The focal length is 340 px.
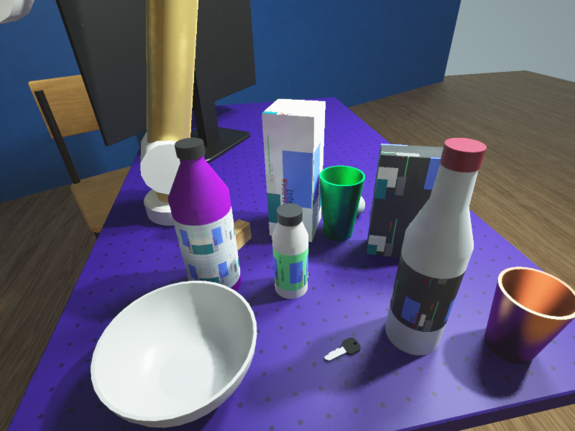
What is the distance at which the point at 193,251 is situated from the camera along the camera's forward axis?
1.283ft

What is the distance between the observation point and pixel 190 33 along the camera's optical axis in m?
0.47

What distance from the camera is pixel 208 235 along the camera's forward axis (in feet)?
1.25

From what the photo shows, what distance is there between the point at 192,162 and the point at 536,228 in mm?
2039

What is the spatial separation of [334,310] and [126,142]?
2484 millimetres

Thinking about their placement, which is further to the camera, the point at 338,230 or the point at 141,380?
the point at 338,230

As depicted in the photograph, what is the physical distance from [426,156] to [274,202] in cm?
22.2

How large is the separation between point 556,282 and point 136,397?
0.43 metres

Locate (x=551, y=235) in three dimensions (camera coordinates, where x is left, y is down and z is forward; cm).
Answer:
(-137.1, 10.6, 174.2)

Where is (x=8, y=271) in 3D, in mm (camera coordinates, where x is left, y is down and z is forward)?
(1335, 270, 1608)

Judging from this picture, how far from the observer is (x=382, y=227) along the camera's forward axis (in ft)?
1.57

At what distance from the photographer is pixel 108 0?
0.58 metres

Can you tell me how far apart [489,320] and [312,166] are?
10.97 inches

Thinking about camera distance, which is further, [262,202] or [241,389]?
[262,202]

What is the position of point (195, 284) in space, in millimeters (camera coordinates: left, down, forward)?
(106, 79, 384)

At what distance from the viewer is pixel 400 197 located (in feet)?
1.46

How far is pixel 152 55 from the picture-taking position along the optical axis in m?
0.47

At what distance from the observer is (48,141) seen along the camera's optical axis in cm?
217.3

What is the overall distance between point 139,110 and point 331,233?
1.535 ft

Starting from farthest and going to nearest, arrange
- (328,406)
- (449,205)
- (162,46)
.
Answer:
1. (162,46)
2. (328,406)
3. (449,205)

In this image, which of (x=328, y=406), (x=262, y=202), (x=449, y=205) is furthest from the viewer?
(x=262, y=202)

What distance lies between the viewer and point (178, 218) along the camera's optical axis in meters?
0.37

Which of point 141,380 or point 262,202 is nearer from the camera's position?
point 141,380
